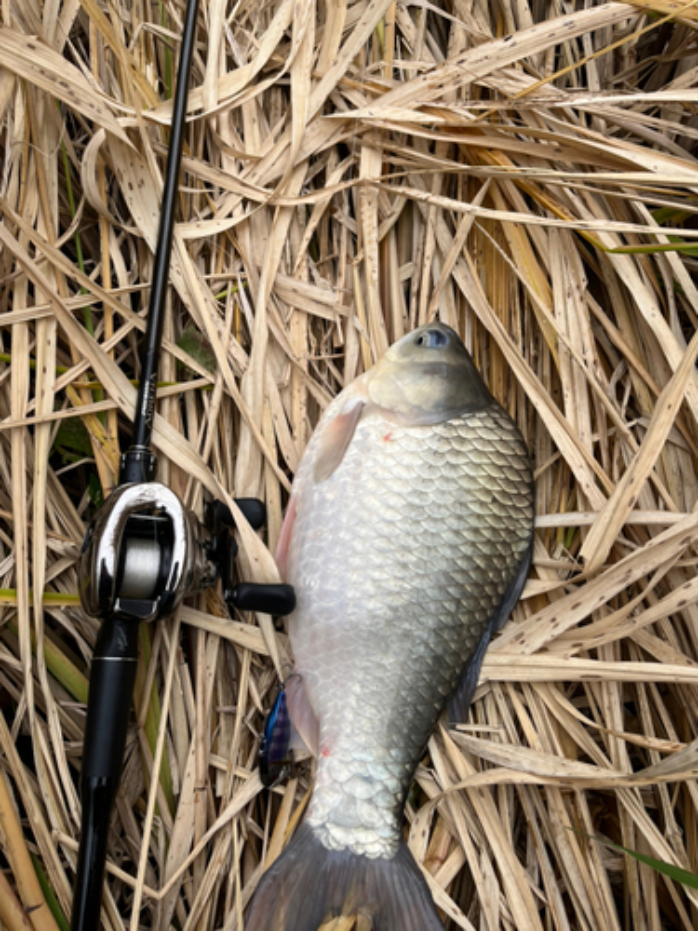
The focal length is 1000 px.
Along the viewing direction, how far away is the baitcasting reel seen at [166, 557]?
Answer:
~51.1 cm
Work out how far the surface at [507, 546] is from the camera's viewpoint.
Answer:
~57.7 cm
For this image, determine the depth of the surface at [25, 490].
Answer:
~57.7 cm
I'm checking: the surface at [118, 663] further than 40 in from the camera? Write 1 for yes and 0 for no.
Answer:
0
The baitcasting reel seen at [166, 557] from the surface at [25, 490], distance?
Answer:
~11.8 cm
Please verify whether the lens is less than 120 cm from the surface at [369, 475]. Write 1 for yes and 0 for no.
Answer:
1
